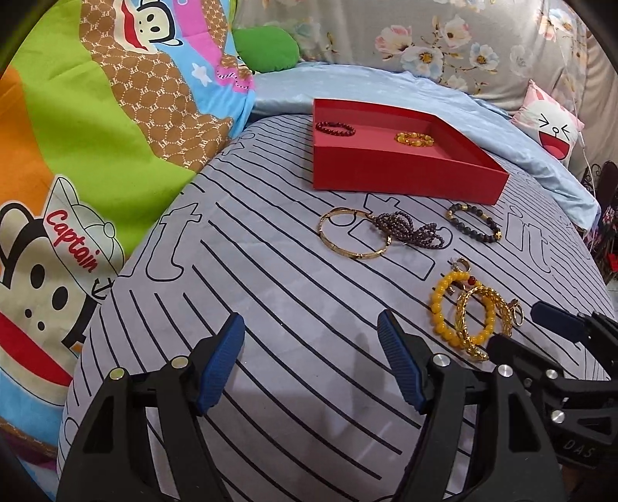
In camera coordinates, the spot at (126,287) has a depth of 150 mm.
From the lens, the spot at (142,123) is about 238 mm away.
From the look of it, the spot at (323,207) is 219 mm from the camera.
